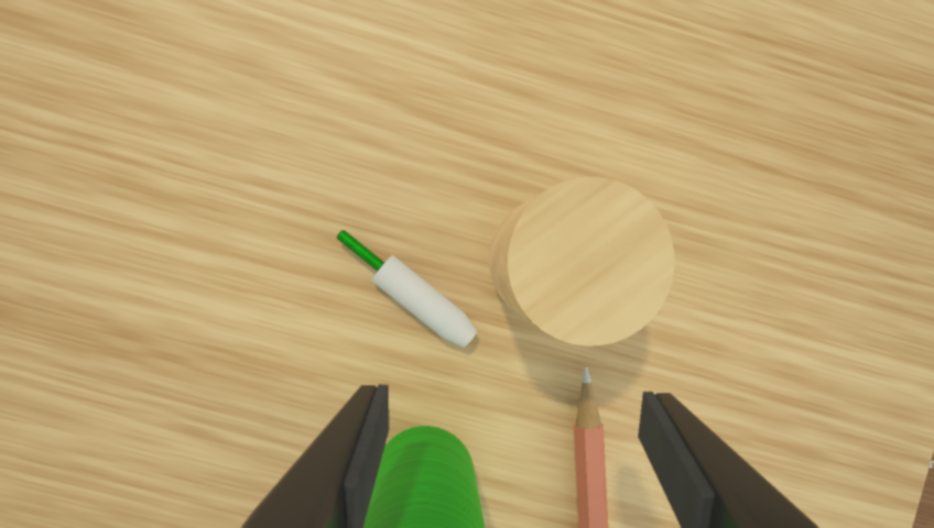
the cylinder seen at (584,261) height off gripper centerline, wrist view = Up by 29 millimeters.
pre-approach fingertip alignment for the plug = Left by 29 millimeters; up by 8 millimeters.
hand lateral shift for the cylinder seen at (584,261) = Right by 19 millimeters.
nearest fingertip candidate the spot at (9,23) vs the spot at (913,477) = The spot at (913,477).
